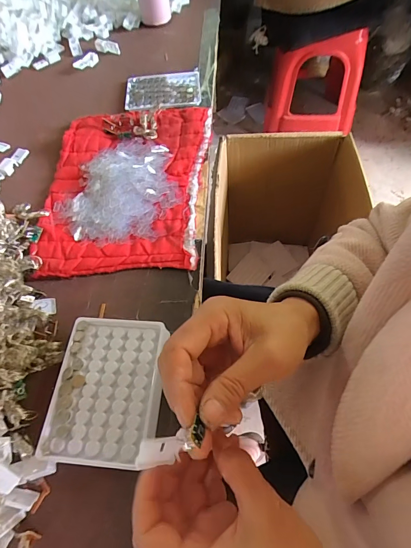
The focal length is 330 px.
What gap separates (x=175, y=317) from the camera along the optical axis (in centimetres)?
37.8

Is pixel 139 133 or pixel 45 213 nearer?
pixel 45 213

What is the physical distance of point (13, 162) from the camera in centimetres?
51.3

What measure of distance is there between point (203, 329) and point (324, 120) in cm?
148.8

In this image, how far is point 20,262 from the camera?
390 millimetres

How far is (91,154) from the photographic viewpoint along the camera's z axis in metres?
0.508

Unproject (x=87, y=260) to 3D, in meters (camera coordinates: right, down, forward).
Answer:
(-0.148, -0.017, 0.409)

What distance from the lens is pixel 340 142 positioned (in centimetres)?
83.3

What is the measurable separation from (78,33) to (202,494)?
0.872 m

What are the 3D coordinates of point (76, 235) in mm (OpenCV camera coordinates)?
(-169, -51, 429)

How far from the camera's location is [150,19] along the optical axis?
2.464 feet

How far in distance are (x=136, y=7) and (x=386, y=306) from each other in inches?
33.97

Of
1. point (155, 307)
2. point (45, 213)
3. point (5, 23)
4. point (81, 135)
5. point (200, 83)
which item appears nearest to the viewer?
point (155, 307)

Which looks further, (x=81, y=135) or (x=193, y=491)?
(x=81, y=135)

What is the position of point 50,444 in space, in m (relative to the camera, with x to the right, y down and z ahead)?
(-0.135, 0.148, 0.284)

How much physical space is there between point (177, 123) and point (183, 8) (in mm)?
442

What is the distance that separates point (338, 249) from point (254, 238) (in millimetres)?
840

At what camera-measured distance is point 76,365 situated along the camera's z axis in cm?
31.7

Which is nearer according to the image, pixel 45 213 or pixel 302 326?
pixel 302 326

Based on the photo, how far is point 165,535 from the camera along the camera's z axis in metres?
0.191

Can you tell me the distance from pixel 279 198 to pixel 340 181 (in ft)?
0.585

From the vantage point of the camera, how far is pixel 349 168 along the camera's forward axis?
912mm

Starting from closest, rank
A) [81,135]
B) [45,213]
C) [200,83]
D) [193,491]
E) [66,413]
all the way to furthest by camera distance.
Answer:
[193,491] → [66,413] → [45,213] → [81,135] → [200,83]
